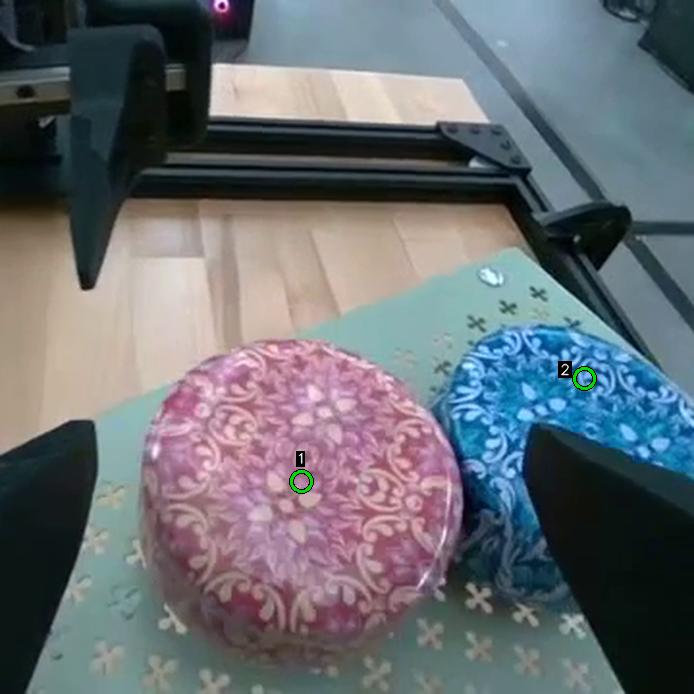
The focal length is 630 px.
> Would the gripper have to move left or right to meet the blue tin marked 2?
Right.
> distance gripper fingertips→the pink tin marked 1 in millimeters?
About 9 millimeters.
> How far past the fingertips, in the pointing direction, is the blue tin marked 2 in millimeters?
About 40 millimeters.
